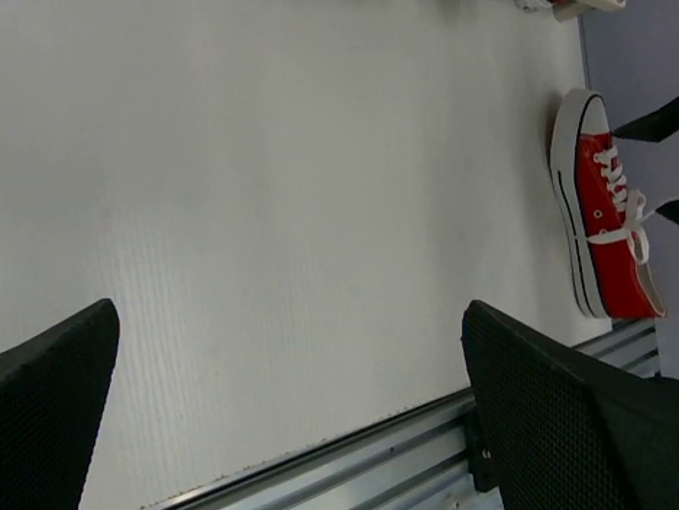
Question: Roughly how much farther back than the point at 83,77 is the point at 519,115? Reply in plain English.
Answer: My estimate is 29.1 cm.

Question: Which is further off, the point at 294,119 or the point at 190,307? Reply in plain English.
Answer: It's the point at 294,119.

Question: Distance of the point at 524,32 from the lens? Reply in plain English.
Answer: 60.9 cm or so.

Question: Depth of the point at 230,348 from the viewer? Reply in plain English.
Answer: It's 35.2 cm away.

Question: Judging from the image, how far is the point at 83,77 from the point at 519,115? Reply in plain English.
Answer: ~43.8 cm

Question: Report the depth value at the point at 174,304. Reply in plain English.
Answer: The camera is 32.8 cm from the point at 174,304.

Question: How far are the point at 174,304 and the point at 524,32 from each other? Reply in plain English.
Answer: That's roughly 48.5 cm.

